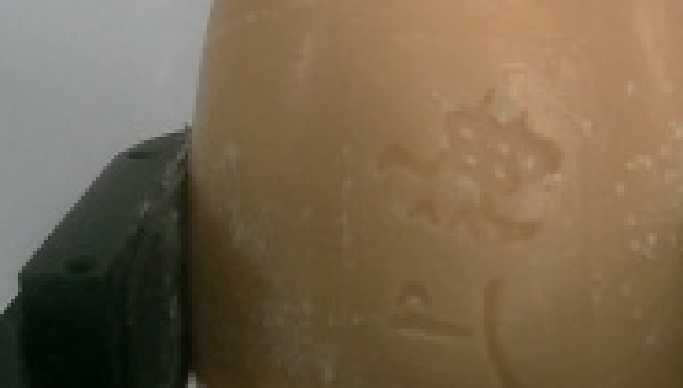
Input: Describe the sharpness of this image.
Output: Soft and blurry
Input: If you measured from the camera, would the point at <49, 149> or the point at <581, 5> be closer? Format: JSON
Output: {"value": "point at <581, 5>"}
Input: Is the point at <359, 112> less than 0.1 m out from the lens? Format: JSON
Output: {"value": true}
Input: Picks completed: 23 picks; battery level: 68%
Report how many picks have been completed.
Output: 23 picks have been completed.
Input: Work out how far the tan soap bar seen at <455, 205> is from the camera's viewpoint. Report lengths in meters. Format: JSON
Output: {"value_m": 0.074}
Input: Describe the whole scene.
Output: A smooth tan object with marks pressed into its surface and scattered pale flecks fills most of the view. A dark gripper finger sits against its left side, and the background at the upper left is plain pale grey.
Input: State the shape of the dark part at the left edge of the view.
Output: Angular and blocky, with a sloping edge
